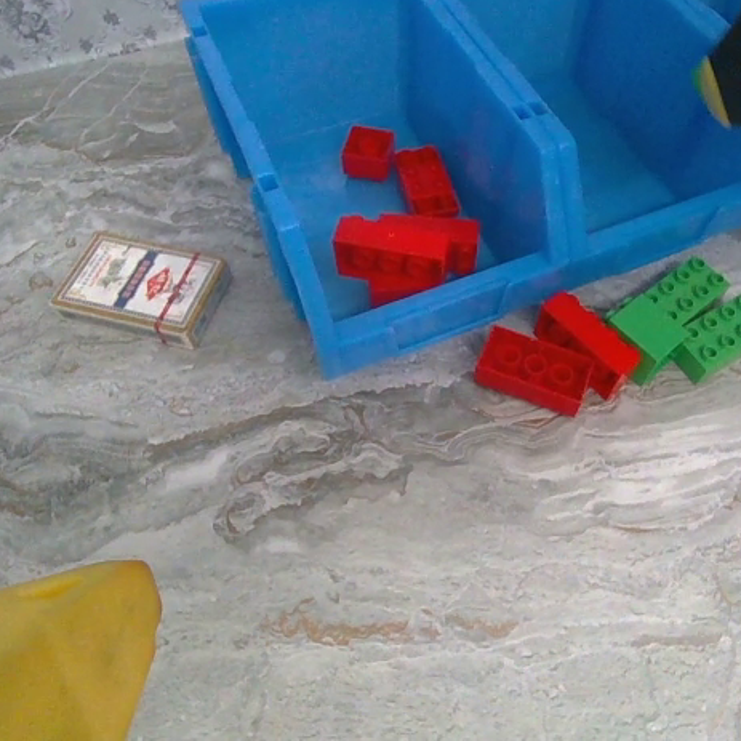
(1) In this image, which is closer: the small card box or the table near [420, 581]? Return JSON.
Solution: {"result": "table"}
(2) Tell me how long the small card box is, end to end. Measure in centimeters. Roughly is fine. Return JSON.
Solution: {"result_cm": 9}
